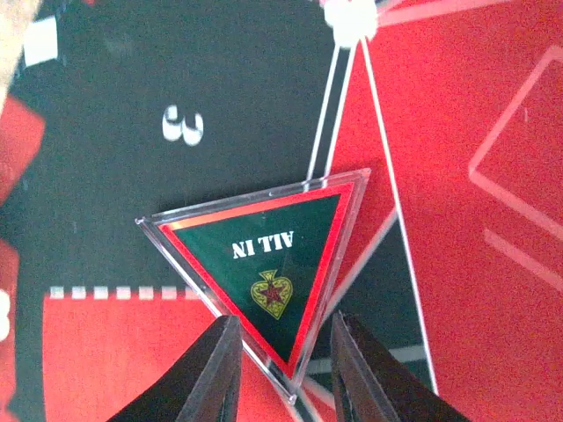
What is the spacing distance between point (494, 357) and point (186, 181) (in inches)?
4.22

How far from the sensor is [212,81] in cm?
11.1

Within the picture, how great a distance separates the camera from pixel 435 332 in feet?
0.331

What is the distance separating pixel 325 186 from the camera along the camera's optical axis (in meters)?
0.106

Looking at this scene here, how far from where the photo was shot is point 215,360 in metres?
0.070

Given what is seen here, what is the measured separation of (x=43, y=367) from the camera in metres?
0.111

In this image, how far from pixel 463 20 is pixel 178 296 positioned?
0.124 m

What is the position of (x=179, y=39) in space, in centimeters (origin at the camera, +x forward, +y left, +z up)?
(11.3, 3.3, 5.7)

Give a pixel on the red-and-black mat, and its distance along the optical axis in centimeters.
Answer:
[106,70], 11.5 centimeters

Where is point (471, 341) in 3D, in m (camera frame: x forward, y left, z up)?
(0.100, -0.056, -0.038)

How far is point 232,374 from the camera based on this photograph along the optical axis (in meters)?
0.090

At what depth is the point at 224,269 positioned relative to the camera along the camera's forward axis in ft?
0.350

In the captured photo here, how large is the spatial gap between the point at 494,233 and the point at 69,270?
5.29 inches

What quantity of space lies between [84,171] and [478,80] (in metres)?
0.129

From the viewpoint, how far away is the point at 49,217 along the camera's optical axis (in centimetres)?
11.4
